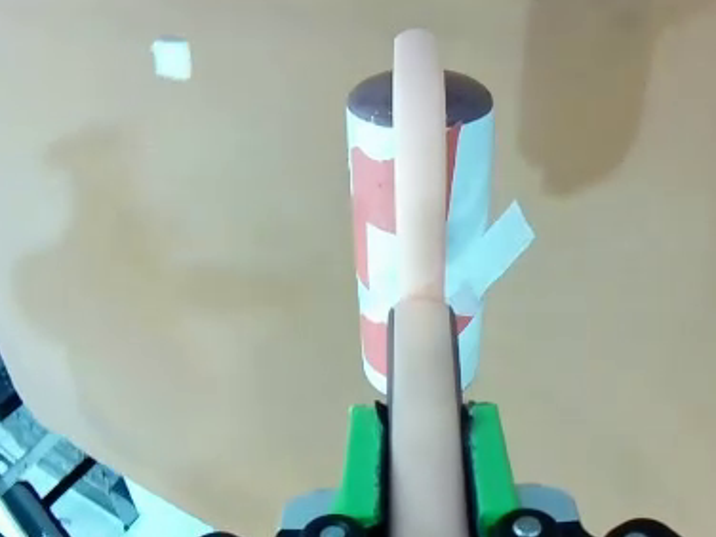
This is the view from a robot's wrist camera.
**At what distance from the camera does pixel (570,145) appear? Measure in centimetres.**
It's about 28.3 cm away.

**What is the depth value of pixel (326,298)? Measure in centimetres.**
That's 41.0 cm.

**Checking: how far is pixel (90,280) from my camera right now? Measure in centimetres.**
Pixel (90,280) sits about 55.8 cm away.

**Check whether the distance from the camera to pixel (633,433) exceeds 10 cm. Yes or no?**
Yes.

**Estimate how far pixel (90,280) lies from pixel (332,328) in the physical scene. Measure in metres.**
Best guess: 0.254 m.

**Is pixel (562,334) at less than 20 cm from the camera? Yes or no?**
No.

